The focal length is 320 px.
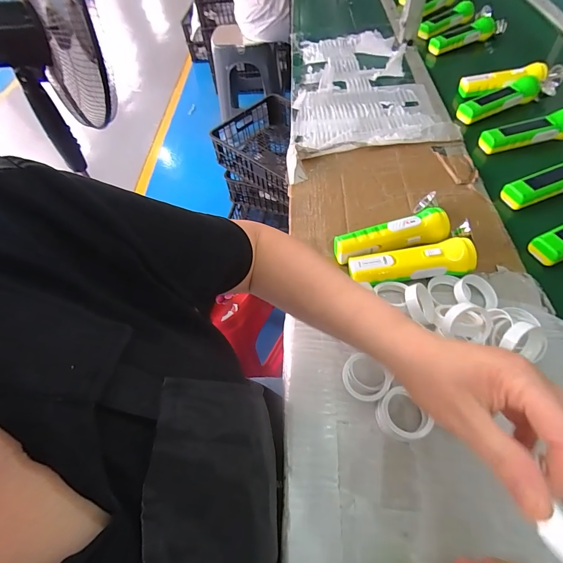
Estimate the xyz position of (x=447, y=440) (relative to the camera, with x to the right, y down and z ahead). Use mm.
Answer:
(176, 169, 345)

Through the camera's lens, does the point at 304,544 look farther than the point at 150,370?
Yes

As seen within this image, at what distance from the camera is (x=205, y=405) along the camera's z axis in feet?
0.749

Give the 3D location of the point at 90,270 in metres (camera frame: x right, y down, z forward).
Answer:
(-0.112, -0.006, 0.190)

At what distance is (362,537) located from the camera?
1.006 ft

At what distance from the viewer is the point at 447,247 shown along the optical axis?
1.419 ft

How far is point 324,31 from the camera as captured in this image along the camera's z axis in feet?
2.769

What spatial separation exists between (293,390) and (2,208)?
1.055 feet

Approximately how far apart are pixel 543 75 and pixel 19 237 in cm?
86.9

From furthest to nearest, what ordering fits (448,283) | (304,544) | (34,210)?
(448,283) → (304,544) → (34,210)

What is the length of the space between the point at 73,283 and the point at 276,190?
107.6 centimetres

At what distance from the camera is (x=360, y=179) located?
1.920ft

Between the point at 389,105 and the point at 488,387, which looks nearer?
the point at 488,387

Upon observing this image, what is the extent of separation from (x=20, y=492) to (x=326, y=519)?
27.1 centimetres

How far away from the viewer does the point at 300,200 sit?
562mm

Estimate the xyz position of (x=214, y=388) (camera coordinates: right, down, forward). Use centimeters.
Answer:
(-4.9, 7.9, 23.9)

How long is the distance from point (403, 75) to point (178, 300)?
0.763m

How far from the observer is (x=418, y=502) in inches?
12.58

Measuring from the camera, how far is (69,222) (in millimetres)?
181

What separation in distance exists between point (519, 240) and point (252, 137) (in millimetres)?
1094

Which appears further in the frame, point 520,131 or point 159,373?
point 520,131

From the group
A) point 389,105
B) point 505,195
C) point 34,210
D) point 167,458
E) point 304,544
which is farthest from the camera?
point 389,105

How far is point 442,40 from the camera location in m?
0.747
